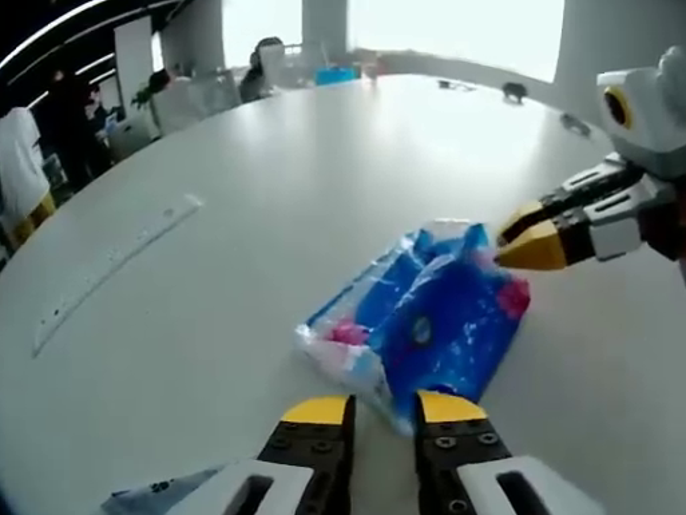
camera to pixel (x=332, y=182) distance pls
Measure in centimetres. 32.0
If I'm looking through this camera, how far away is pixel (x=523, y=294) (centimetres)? 16.2
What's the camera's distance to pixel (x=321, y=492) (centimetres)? 5.2
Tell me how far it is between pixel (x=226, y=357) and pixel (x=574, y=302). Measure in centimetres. 26.1
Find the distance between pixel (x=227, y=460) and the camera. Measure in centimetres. 11.4
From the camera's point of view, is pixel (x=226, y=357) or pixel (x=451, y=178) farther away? pixel (x=451, y=178)
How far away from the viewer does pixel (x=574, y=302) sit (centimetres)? 16.9
